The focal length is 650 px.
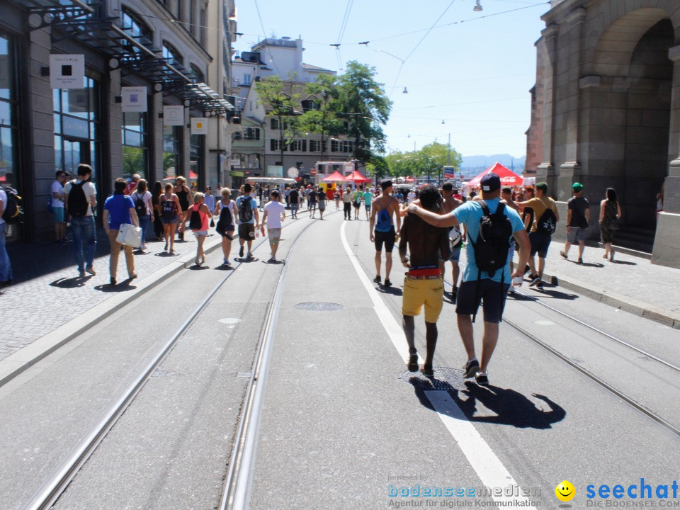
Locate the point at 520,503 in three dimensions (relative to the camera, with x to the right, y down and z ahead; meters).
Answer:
(0.98, 1.35, 3.56)

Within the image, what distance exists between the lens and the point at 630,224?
1879 cm

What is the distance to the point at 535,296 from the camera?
10631 mm

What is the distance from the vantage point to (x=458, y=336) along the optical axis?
755 centimetres

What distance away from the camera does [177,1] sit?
28.7 metres

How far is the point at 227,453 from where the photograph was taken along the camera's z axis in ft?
13.8

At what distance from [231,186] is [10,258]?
4732cm

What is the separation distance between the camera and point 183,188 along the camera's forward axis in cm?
1717

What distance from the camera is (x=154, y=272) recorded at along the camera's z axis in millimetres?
12071

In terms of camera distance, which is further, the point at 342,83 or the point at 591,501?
the point at 342,83

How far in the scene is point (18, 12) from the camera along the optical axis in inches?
575

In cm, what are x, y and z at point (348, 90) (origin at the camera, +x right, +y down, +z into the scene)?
(107, -1991, 7907)

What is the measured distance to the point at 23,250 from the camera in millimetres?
14290

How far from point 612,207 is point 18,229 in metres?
13.5

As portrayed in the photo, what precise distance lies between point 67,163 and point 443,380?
50.0 ft

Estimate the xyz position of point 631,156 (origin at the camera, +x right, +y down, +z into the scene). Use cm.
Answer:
(833, -283, 1874)

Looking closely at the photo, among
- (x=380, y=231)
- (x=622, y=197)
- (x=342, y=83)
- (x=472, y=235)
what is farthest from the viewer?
(x=342, y=83)

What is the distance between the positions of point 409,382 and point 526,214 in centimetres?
665

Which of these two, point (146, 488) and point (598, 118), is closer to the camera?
point (146, 488)

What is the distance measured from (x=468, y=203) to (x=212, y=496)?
3132 millimetres

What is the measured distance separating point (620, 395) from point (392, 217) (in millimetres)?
6165

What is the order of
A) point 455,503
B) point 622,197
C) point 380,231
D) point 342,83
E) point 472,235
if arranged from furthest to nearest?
point 342,83, point 622,197, point 380,231, point 472,235, point 455,503

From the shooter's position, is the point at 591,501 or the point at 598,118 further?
the point at 598,118
